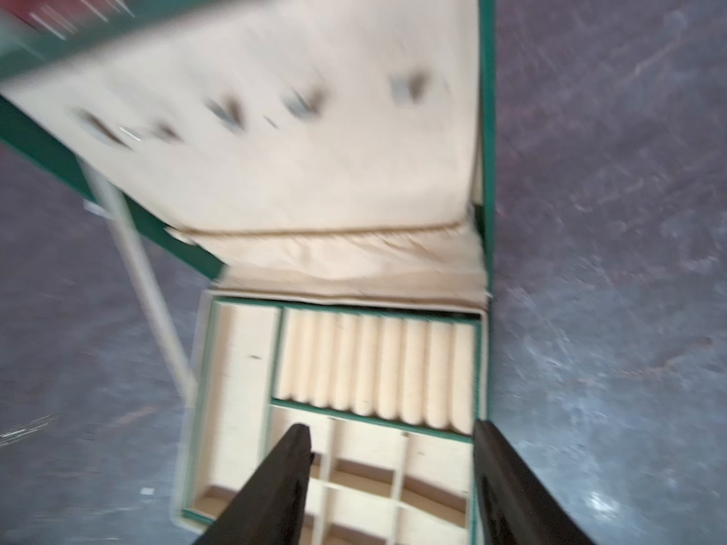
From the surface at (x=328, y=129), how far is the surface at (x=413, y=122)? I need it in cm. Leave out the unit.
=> 4.0
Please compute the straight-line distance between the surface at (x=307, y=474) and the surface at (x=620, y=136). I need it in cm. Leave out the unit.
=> 29.5
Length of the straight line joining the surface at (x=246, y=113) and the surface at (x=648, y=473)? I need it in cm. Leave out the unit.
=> 31.4
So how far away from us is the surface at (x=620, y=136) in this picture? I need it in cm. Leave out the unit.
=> 22.0
